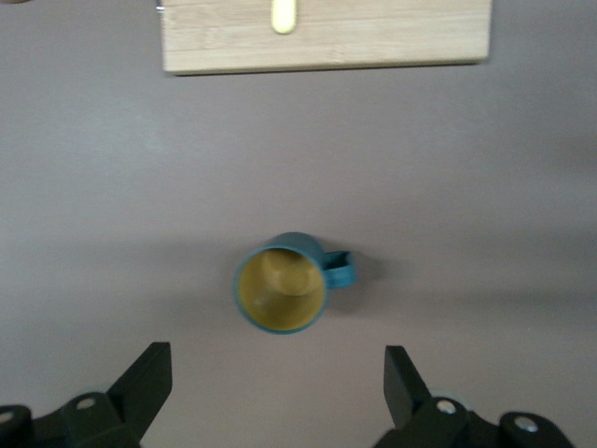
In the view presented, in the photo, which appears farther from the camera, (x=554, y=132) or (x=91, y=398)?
(x=554, y=132)

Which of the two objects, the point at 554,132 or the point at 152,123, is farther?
the point at 152,123

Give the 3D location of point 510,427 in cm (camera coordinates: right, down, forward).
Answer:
(5.6, 5.3, 9.6)

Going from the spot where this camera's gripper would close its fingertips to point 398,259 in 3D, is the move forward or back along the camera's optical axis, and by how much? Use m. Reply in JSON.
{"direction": "forward", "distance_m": 0.234}

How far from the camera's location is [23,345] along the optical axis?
46.9 centimetres

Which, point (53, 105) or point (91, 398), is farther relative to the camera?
point (53, 105)

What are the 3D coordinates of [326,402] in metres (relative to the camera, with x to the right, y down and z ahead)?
(0.030, 0.209, 0.430)

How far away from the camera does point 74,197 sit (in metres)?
0.433

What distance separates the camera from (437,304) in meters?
0.400

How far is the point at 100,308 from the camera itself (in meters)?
0.449

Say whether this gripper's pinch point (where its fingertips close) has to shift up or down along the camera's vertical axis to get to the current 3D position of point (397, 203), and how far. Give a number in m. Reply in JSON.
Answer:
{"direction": "up", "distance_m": 0.088}

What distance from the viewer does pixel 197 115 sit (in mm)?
403

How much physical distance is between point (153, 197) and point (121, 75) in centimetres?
14.2

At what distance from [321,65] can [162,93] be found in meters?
0.180

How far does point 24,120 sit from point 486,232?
1.792 feet

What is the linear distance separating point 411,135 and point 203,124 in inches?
8.96

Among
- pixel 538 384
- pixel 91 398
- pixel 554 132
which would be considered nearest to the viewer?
pixel 91 398

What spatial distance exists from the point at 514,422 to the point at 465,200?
318 mm

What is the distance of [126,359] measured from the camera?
0.455 metres

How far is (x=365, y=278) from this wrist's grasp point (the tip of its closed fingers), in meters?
0.255

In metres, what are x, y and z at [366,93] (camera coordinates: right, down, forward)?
(0.068, -0.141, 0.380)

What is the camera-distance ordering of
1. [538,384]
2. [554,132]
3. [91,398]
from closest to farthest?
[91,398], [554,132], [538,384]

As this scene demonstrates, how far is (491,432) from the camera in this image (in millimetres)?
101

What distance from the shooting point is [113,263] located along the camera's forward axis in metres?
0.439

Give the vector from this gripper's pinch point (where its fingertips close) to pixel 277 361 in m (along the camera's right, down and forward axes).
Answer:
(-0.018, 0.097, 0.267)

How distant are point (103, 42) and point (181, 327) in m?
0.341

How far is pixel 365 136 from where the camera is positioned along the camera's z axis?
38.6cm
